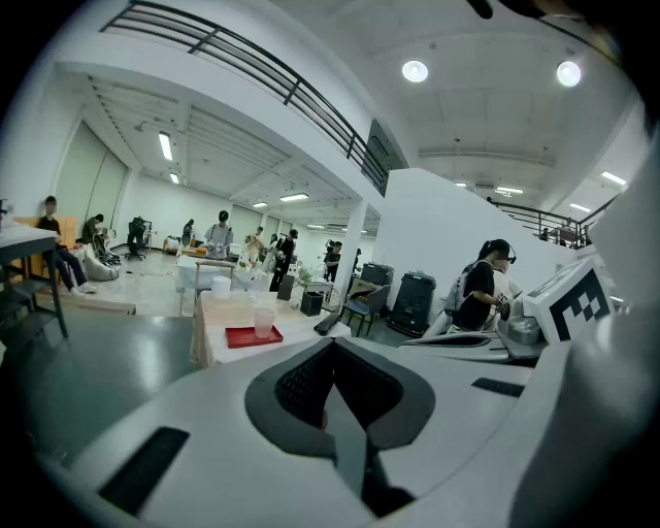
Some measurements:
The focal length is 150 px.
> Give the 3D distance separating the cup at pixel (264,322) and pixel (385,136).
approx. 5.5m
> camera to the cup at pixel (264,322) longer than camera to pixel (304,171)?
no
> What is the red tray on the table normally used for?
It is normally used for holding or carrying items such as drinks or food.
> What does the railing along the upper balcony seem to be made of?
Dark painted metal
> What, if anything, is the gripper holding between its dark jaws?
Nothing
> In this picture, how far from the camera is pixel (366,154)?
approx. 3.2m
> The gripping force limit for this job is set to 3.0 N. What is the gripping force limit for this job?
The gripping force limit is 3.0 N.
